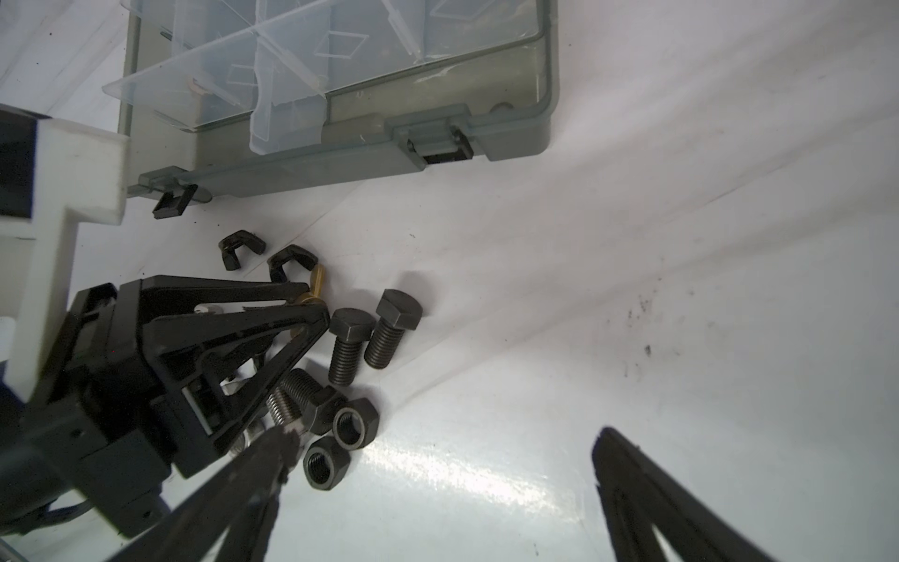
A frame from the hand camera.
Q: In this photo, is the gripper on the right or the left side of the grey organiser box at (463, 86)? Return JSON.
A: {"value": "left"}
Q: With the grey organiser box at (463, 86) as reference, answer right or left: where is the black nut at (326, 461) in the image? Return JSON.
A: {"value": "left"}
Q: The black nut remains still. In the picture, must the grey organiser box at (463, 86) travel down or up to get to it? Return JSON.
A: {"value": "down"}
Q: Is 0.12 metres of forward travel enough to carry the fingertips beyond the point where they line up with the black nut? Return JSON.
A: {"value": true}
